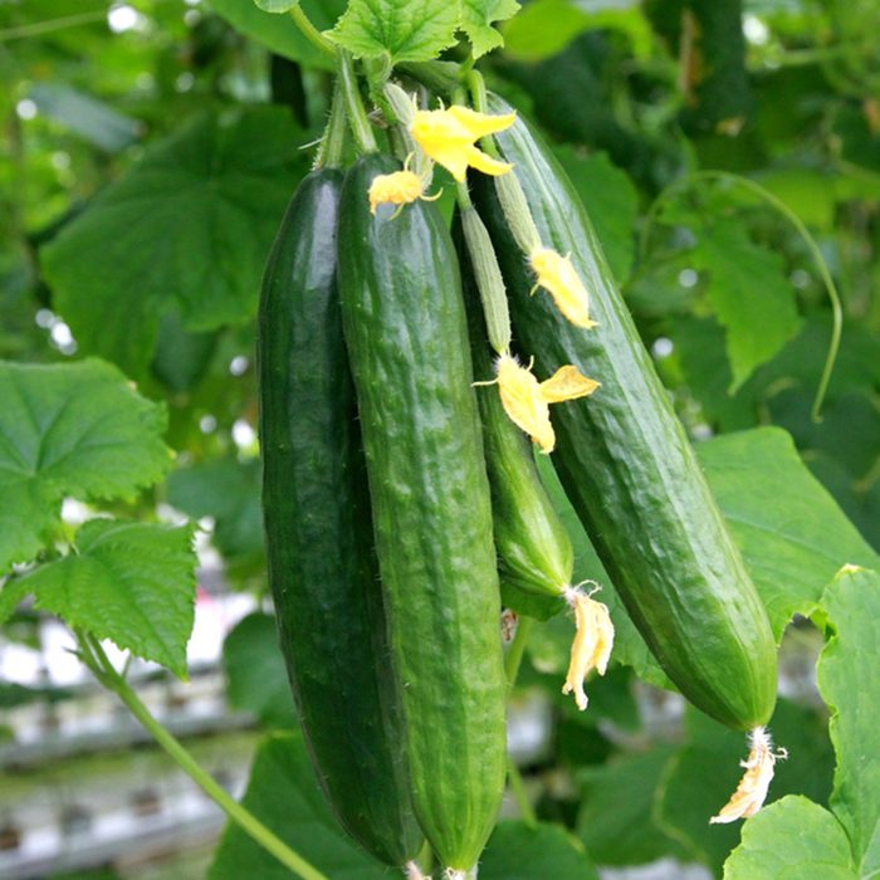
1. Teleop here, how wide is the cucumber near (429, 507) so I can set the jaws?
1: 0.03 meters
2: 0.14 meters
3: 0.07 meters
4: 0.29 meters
1: 0.03 meters
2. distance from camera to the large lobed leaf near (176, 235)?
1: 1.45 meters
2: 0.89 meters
2: 0.89 meters
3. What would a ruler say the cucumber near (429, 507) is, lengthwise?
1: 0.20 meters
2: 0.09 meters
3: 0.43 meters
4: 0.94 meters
1: 0.20 meters
